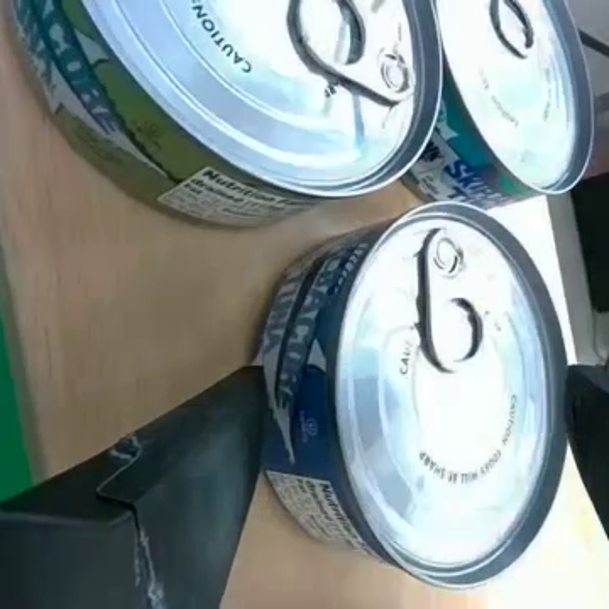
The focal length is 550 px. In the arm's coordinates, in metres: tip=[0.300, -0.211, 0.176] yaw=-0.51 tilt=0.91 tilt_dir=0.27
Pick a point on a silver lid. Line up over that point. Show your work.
Silver lid: at (444, 388)
Where the gripper would land: (412, 395)
Error right in the image: about 0.010 m
Error up in the image: about 0.002 m
Image right, in the arm's axes = (cos(yaw), sin(yaw)) = (cos(-0.51), sin(-0.51)) = (0.873, -0.488)
Image up, in the arm's axes = (-sin(yaw), cos(yaw)) = (0.488, 0.873)
Move = error right * image right + error up * image up = 0.010 * (0.873, -0.488) + 0.002 * (0.488, 0.873) = (0.010, -0.003) m
Goal = tip + move = (0.300, -0.211) + (0.010, -0.003) = (0.310, -0.214) m
Distance to move = sqrt(0.010^2 + (-0.003)^2) = 0.010 m
Already lined up (within 0.02 m)? 0.010 < 0.02, so yes
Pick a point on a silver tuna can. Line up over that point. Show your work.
Silver tuna can: at (508, 149)
Where the gripper would land: (412, 395)
Error right in the image: about 0.036 m
Error up in the image: about 0.068 m
Image right, in the arm's axes = (cos(yaw), sin(yaw)) = (cos(-0.51), sin(-0.51)) = (0.873, -0.488)
Image up, in the arm's axes = (-sin(yaw), cos(yaw)) = (0.488, 0.873)
Move = error right * image right + error up * image up = 0.036 * (0.873, -0.488) + 0.068 * (0.488, 0.873) = (0.065, 0.042) m
Goal = tip + move = (0.300, -0.211) + (0.065, 0.042) = (0.365, -0.169) m
Distance to move = sqrt(0.065^2 + 0.042^2) = 0.077 m
Already lined up (within 0.02 m)? 0.077 >= 0.02, so no
